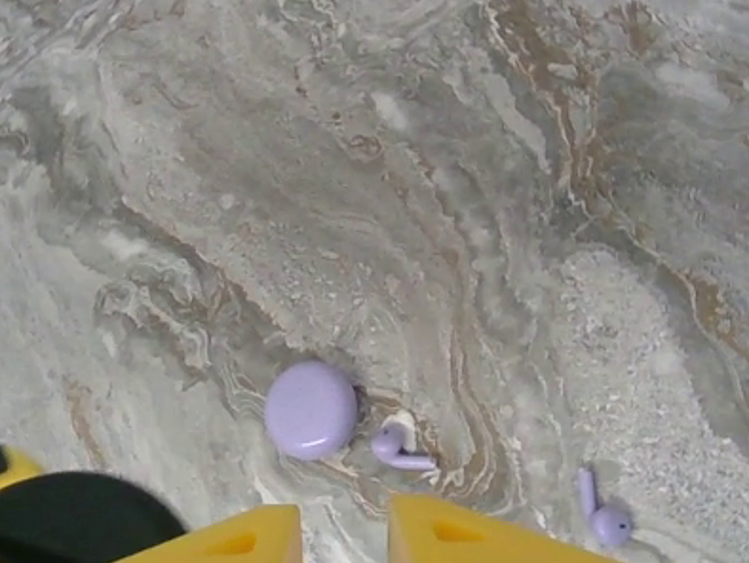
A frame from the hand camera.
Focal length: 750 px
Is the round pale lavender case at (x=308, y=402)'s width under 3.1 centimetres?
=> No.
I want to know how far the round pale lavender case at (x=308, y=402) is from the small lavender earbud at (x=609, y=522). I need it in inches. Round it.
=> 6 inches.
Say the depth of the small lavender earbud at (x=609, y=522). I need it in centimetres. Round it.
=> 31 centimetres.
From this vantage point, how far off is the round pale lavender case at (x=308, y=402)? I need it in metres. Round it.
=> 0.37 metres.
